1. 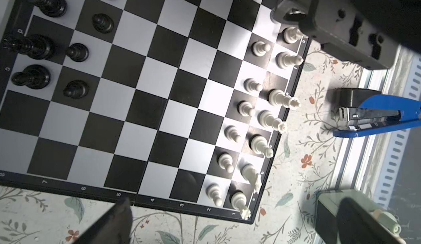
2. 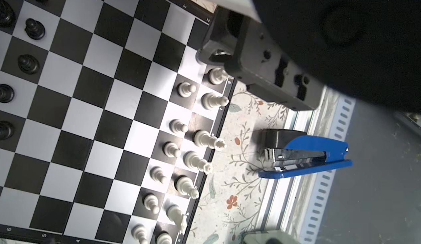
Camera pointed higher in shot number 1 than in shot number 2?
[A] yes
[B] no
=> B
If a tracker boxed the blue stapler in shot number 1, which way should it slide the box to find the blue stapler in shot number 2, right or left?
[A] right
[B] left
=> B
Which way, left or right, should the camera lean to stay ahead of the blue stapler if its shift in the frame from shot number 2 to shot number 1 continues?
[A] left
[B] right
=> B
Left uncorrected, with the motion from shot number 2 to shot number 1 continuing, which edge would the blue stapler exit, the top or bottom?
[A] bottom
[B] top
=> B
